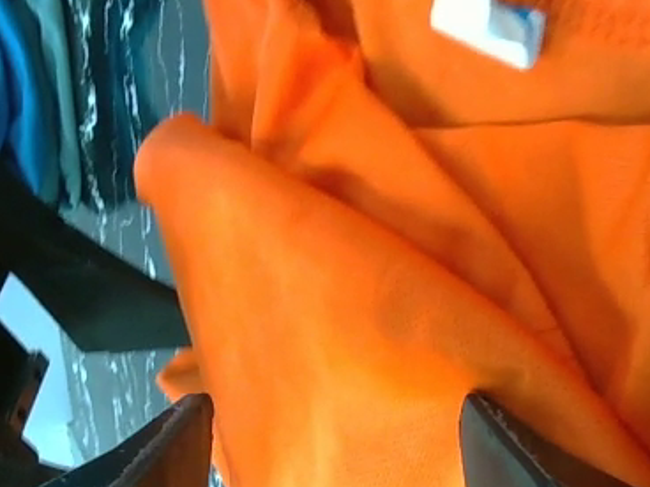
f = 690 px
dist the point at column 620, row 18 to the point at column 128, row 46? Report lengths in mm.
The straight-line distance between the point at column 620, row 18 and the point at column 128, row 46 is 301 millimeters.
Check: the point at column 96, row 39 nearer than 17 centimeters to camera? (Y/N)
N
